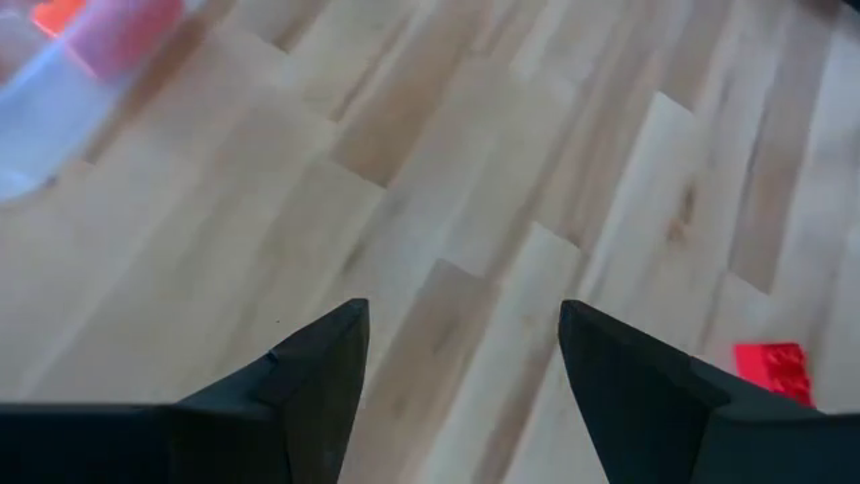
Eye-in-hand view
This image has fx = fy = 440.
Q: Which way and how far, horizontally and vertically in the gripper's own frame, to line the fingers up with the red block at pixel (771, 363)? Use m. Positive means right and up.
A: 0.212, -0.113
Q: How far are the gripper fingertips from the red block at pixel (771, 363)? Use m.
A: 0.280
